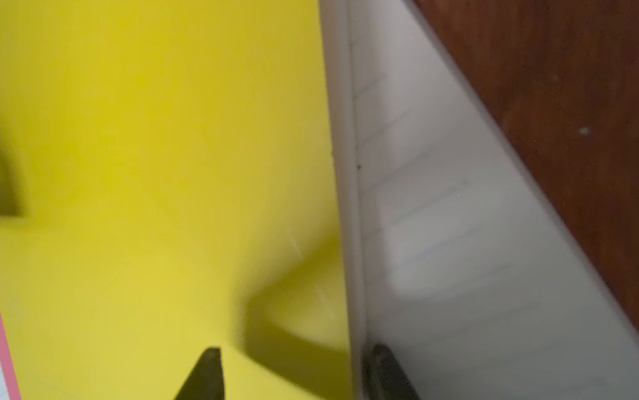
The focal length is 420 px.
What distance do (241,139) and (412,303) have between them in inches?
1.98

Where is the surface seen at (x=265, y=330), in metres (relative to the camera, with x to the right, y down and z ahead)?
(-0.014, 0.029, 0.110)

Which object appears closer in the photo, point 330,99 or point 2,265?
point 330,99

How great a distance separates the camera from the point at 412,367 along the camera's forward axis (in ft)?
0.335

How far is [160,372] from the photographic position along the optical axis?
13.2cm

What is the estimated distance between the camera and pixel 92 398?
0.507 ft

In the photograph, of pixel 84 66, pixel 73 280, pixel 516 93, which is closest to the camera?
pixel 516 93

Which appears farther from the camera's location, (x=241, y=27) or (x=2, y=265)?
(x=2, y=265)

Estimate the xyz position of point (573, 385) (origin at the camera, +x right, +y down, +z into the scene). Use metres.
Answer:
(0.048, 0.032, 0.087)

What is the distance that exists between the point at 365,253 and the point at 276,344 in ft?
0.109

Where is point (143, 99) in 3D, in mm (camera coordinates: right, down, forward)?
(-43, -23, 99)

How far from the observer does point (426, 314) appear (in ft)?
0.316

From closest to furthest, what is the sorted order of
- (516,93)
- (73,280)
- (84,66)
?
(516,93) < (84,66) < (73,280)

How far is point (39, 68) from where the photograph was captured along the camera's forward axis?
111 mm

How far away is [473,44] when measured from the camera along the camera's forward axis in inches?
2.89

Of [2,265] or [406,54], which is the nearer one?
[406,54]

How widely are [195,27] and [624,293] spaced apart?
95 millimetres

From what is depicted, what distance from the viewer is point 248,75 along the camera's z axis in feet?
0.283

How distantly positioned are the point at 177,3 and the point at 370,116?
0.047 m

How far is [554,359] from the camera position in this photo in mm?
86

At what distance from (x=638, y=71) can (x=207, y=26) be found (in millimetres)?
78

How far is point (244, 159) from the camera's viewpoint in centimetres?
9.4
